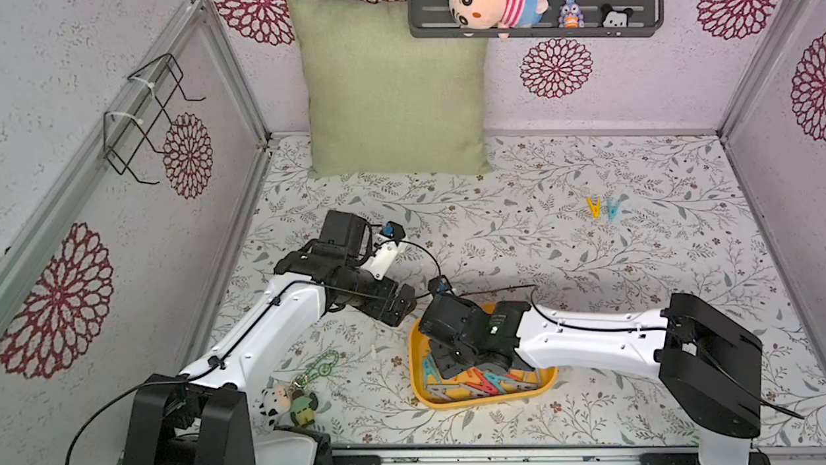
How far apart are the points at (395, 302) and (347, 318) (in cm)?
20.6
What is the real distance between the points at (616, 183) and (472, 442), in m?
0.638
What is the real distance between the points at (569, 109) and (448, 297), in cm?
73.6
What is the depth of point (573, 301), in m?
0.963
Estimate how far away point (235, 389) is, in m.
0.441
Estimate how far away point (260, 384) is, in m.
0.489
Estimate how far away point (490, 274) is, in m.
0.993
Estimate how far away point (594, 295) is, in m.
0.966
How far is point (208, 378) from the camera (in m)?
0.444
